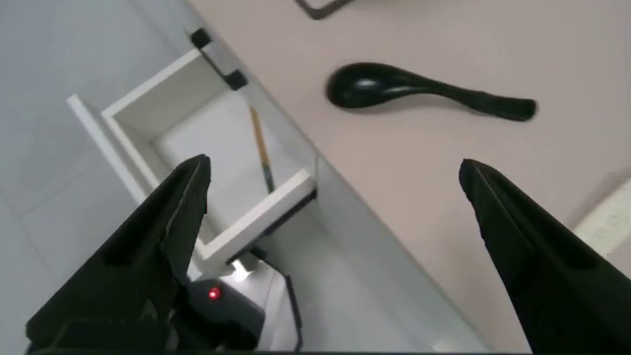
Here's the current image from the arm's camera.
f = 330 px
Find which of the spot at (465, 255) and the spot at (43, 68) lies farther from the camera.
=> the spot at (43, 68)
The spot at (53, 182) — depth? Use mm.
=> approximately 1097 mm
Which would the camera see as farther away: the spot at (133, 165) or the spot at (454, 110)?
=> the spot at (133, 165)
Is the spot at (225, 123) at a shallower depth than the spot at (53, 18)?
=> yes
If I drew a straight line from the spot at (43, 68) to the spot at (133, 165), how long would it be? Use mm.
=> approximately 974 mm
